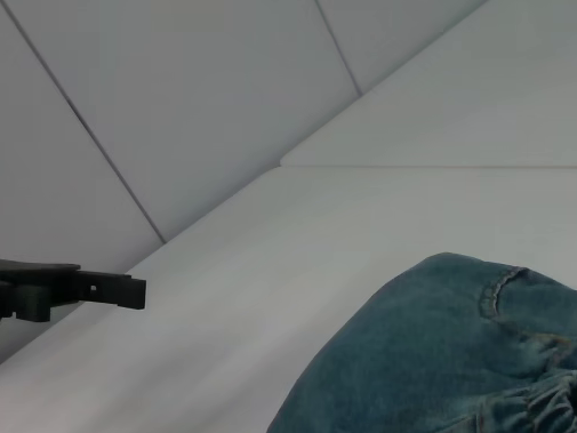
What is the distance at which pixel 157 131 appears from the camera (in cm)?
97.4

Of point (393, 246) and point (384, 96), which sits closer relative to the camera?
point (393, 246)

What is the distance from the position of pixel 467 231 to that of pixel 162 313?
1.175 feet

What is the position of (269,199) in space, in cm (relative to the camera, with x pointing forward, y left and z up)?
(92.8, 2.6, 2.3)

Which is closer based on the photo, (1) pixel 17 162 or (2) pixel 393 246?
(2) pixel 393 246

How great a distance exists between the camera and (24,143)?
2.934ft

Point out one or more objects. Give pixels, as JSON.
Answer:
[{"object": "shorts", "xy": [434, 405]}]

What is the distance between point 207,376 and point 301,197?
13.07 inches

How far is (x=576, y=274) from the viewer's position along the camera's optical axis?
461mm

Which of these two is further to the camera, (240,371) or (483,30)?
(483,30)

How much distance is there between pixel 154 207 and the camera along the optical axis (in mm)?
990

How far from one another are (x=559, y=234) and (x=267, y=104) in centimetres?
61.2

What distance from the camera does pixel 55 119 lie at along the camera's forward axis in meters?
0.908

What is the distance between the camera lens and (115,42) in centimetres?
93.0

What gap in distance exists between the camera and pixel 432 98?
95.0 centimetres

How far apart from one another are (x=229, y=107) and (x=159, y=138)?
11.4 cm

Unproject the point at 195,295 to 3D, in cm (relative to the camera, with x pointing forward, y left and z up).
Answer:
(76.8, 10.3, -8.8)

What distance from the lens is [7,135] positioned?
2.897 ft
